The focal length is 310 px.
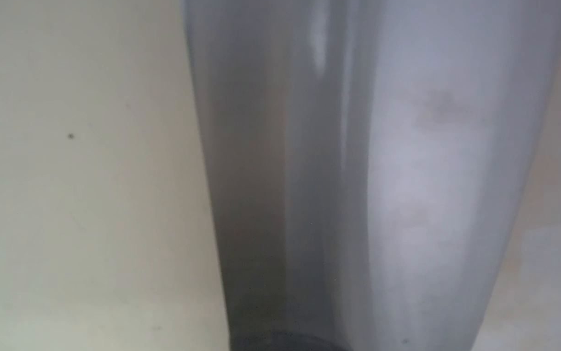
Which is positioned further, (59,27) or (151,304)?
(151,304)

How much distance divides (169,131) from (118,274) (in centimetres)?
4.2

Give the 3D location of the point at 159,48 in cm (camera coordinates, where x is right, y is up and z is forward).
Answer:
(-2.7, 2.6, 7.0)

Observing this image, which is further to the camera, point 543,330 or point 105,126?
point 543,330

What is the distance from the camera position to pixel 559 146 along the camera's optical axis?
0.081 m

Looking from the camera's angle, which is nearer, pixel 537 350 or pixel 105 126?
pixel 105 126

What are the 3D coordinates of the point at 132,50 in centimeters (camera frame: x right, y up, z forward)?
(-3.3, 2.5, 7.0)

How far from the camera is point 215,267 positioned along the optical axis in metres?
0.086

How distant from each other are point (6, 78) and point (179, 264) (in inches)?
2.23

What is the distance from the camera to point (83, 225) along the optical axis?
80 mm

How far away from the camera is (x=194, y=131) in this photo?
2.96 inches

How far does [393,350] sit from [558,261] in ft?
0.176

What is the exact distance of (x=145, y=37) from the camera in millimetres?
70

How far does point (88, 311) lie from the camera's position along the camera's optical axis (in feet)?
0.290

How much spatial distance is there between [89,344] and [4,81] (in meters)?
0.073

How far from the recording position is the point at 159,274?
8.6 centimetres

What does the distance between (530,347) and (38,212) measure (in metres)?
0.153

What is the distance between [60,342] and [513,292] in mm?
140

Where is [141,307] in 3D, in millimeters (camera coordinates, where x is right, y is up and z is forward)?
(-41, -37, 89)

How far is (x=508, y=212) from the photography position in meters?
0.085

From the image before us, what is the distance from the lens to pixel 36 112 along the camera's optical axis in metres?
0.072
